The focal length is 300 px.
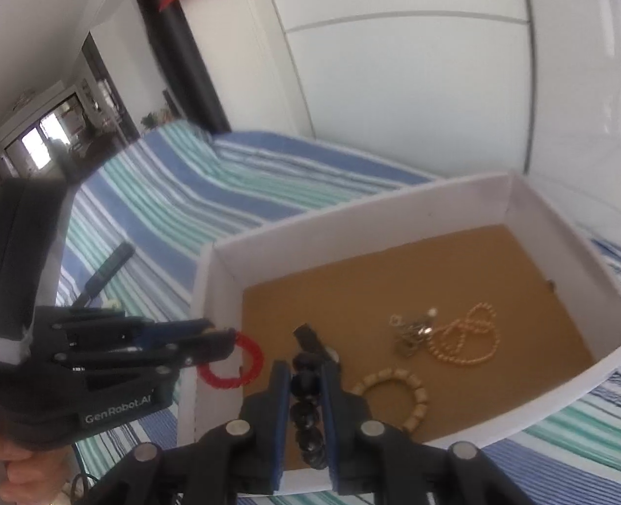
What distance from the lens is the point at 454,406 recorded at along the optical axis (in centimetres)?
26.4

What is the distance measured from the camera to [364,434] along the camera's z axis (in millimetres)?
67

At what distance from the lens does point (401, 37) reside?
0.42 metres

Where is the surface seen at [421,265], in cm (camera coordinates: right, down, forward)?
(16.1, 1.6, 41.9)

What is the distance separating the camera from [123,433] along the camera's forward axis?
1.029 feet

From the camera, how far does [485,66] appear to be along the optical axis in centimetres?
36.3

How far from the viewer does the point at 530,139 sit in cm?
38.9

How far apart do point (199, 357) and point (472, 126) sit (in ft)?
1.80

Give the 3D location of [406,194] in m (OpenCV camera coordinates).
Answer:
(0.126, -0.078, 0.382)

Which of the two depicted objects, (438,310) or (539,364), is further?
(438,310)

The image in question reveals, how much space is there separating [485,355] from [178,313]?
18.13 inches

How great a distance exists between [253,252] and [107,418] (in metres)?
0.34

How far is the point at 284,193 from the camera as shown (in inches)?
25.98

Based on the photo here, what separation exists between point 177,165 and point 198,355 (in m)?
0.74

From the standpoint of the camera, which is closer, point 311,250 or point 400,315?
point 400,315

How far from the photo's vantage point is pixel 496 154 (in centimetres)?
45.9

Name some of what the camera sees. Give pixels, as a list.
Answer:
- red beaded bracelet (232, 361)

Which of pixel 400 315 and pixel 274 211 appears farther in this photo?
pixel 274 211
